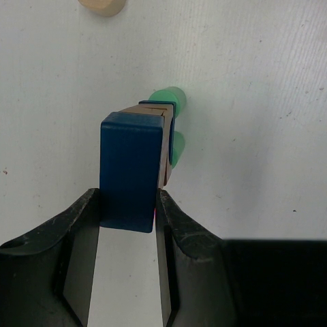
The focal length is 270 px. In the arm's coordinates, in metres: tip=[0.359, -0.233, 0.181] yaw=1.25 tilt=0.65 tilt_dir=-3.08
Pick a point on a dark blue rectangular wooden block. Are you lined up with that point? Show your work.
Dark blue rectangular wooden block: at (128, 170)
Going straight down, the gripper lands at: (128, 196)
Error right in the image ≈ 0.003 m
Error up in the image ≈ 0.017 m
Image right, in the arm's axes = (cos(yaw), sin(yaw)) = (cos(1.25), sin(1.25)) = (0.315, 0.949)
Image up, in the arm's axes = (-sin(yaw), cos(yaw)) = (-0.949, 0.315)
Move = error right × image right + error up × image up = 0.003 × (0.315, 0.949) + 0.017 × (-0.949, 0.315) = (-0.015, 0.008) m
Target = tip + move = (0.359, -0.233) + (-0.015, 0.008) = (0.344, -0.225) m
Length of the move = √((-0.015)² + 0.008²) = 0.017 m
Lined up (within 0.02 m)? 0.017 < 0.02, so yes
